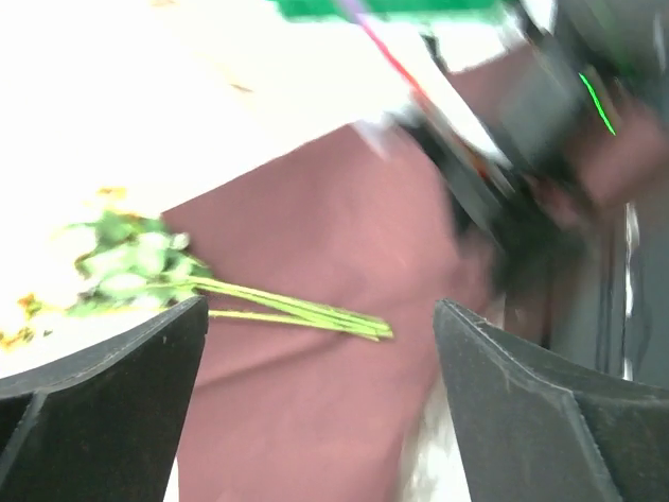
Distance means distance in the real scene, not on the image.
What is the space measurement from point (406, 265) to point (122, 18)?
27.97 inches

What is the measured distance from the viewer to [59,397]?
0.230 feet

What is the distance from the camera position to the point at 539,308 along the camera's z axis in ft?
1.334

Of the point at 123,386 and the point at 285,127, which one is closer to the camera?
the point at 123,386

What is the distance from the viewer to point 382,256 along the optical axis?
471 mm

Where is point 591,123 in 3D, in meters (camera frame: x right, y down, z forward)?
(0.135, -0.067, 0.216)

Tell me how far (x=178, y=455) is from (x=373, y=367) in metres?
0.234

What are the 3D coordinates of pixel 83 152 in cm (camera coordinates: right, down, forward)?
(-42.3, -16.6, 69.5)

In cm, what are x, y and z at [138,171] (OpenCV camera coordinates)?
(-30.2, -12.3, 63.8)

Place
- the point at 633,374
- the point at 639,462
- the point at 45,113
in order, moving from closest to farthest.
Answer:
the point at 639,462 → the point at 633,374 → the point at 45,113

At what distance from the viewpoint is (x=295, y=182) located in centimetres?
54.6

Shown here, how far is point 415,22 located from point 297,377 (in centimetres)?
50.7

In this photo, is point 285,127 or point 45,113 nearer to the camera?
point 285,127

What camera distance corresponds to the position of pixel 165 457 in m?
0.114

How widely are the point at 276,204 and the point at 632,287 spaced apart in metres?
0.401

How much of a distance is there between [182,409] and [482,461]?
87mm

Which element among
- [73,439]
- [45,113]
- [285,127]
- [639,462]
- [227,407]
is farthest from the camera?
[45,113]

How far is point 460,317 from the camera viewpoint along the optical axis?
11.9 cm

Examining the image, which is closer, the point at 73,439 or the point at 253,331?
the point at 73,439

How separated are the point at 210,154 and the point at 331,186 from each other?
8.05 inches

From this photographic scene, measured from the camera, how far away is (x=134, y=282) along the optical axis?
0.482 meters

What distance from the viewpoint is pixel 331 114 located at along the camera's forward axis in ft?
1.887

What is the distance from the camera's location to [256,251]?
20.48 inches
